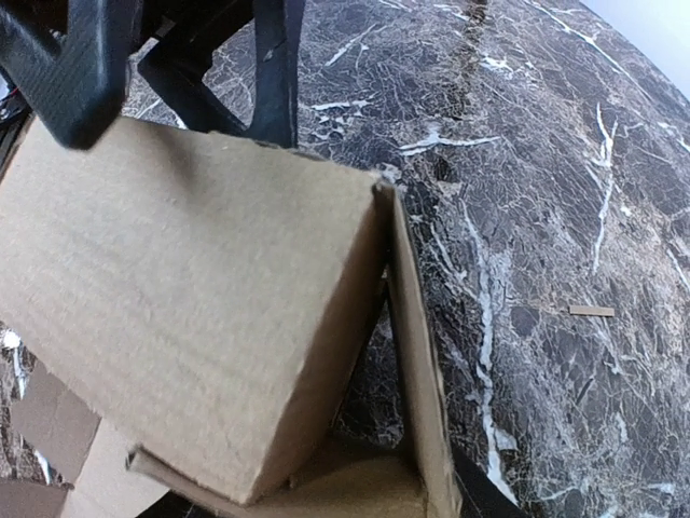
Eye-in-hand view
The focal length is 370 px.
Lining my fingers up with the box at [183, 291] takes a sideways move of three centimetres to the left.
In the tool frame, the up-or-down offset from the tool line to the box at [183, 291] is five centimetres up.
